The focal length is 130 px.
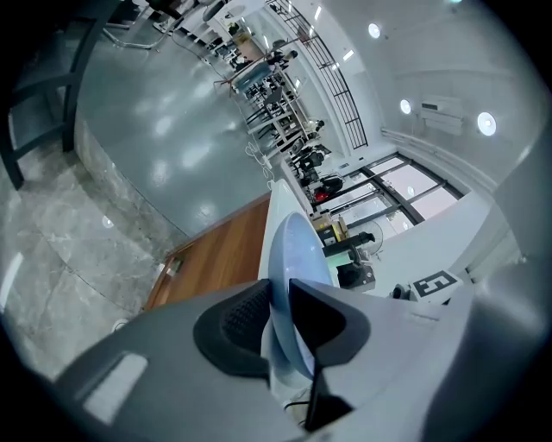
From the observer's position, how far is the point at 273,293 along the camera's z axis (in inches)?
3.93

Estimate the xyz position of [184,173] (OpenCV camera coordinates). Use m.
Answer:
(-0.572, -0.272, 0.676)

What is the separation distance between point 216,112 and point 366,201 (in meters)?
4.301

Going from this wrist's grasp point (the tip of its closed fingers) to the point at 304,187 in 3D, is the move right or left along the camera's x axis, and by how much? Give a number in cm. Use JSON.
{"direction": "right", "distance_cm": 98.6}

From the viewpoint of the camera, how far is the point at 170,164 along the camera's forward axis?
23.71 inches

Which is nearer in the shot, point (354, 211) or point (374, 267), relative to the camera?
point (374, 267)

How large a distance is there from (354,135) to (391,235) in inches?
168.92

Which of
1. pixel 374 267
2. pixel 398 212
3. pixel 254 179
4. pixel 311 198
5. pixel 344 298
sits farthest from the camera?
pixel 311 198

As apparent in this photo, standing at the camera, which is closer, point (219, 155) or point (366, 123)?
point (219, 155)

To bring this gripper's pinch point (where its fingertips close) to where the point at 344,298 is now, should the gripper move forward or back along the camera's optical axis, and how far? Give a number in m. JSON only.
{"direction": "back", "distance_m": 0.047}

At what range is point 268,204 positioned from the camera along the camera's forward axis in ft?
0.926

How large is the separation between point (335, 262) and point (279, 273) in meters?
0.448

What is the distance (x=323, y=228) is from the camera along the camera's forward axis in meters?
2.767

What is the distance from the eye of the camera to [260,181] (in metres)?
1.513

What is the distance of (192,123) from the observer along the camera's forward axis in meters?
0.838

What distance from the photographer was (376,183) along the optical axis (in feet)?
12.332

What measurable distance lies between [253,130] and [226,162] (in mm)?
963

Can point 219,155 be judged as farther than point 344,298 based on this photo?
Yes

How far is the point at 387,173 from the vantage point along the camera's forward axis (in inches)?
145.31

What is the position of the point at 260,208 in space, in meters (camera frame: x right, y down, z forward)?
(-0.037, -0.022, 0.287)

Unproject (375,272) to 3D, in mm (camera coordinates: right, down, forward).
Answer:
(1847, 1021, 2016)

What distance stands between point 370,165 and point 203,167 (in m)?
6.225

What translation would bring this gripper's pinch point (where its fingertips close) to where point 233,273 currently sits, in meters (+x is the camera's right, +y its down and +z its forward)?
(-0.081, 0.038, 0.090)

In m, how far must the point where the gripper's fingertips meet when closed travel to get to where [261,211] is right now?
0.186

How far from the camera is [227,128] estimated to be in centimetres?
128.0

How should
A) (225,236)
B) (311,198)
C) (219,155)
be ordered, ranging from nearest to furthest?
(225,236) < (219,155) < (311,198)

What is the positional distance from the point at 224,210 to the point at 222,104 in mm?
1599
